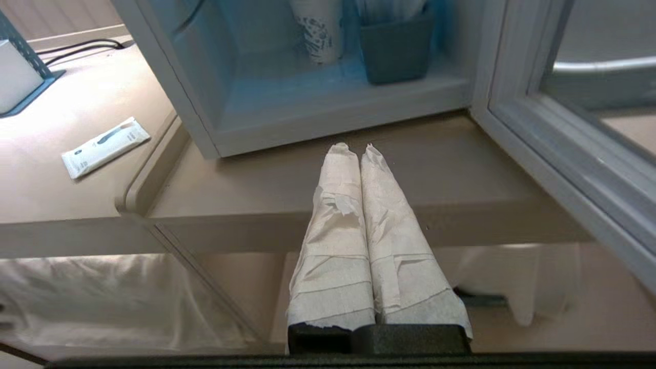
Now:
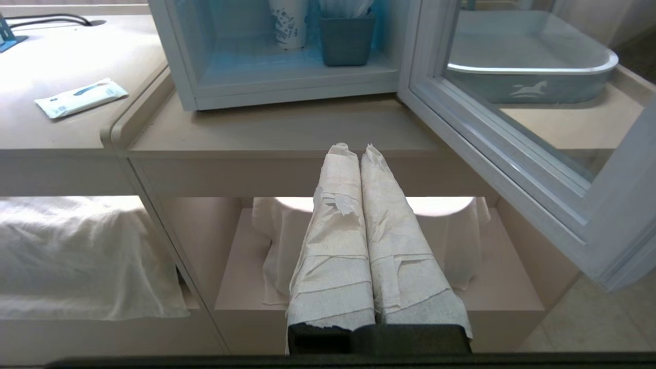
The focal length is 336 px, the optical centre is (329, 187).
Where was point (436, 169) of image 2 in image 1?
[532, 219]
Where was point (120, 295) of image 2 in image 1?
[177, 327]
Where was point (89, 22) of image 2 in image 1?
[121, 44]
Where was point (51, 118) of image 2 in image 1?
[73, 178]
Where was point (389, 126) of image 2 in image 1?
[462, 161]
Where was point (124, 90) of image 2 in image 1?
[146, 132]
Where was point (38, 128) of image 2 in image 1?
[61, 191]
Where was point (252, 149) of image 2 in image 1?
[284, 211]
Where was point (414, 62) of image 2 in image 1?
[495, 75]
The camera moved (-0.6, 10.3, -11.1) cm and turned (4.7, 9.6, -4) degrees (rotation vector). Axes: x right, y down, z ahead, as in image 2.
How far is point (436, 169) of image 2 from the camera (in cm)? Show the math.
Same point in image 1: (532, 219)
Lens distortion: small
Without the rotation = (532, 219) rotated by (-4.7, -9.6, 4) degrees = (460, 255)
Disparity in y = 255 - 169 = 86 px
Pixels from centre = 255 - 187 = 68 px
Depth = (focal length * move down - pixels from centre * move ahead) / disparity = (336 * 10.3 - 68 * (-11.1)) / 86 = (3460.8 - (-754.8)) / 86 = 4215.6 / 86 = 49.0 cm
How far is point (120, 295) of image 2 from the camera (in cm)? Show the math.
Same point in image 1: (177, 327)
Lens distortion: small
Without the rotation = (177, 327) rotated by (-4.7, -9.6, 4) degrees = (82, 362)
Disparity in y = 362 - 295 = 67 px
Pixels from centre = 362 - 187 = 175 px
Depth = (focal length * move down - pixels from centre * move ahead) / disparity = (336 * 10.3 - 175 * (-11.1)) / 67 = (3460.8 - (-1942.5)) / 67 = 5403.3 / 67 = 80.6 cm
